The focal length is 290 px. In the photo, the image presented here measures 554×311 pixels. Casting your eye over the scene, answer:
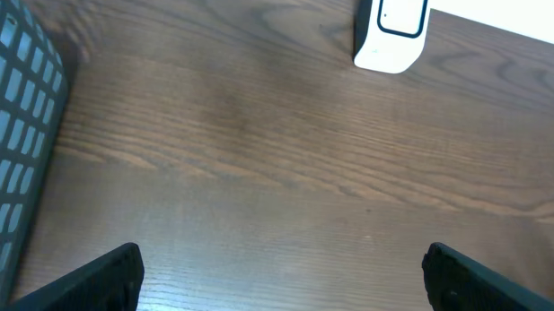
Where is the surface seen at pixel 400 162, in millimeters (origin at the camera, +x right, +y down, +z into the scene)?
(188, 11, 438)

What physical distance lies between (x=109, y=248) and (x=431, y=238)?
0.430 metres

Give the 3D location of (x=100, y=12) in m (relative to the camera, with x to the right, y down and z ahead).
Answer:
(-0.235, -0.191, 0.388)

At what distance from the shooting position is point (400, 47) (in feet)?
1.343

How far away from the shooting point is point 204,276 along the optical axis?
1.153 ft

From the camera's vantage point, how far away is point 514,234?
0.456m

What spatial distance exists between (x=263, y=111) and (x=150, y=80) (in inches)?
6.07

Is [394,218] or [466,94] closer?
[394,218]

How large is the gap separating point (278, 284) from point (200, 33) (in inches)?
14.01

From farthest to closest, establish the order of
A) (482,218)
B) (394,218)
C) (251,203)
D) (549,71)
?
(549,71) → (482,218) → (394,218) → (251,203)

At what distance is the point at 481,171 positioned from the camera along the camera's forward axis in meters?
0.467

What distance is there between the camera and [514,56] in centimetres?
53.5

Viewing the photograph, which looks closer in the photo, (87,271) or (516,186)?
(87,271)

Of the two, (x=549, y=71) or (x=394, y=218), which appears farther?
(x=549, y=71)

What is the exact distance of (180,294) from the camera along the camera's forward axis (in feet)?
1.121

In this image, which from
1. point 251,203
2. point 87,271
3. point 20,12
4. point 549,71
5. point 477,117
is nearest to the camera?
point 87,271

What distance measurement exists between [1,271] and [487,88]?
709 millimetres

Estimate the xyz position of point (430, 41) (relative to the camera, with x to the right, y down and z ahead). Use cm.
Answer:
(26.5, -19.7, 49.8)

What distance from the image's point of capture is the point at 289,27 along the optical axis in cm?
44.4

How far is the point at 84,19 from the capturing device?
1.254 ft

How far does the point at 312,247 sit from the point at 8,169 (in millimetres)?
327

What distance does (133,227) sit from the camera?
34.6 centimetres

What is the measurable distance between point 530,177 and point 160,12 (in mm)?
645
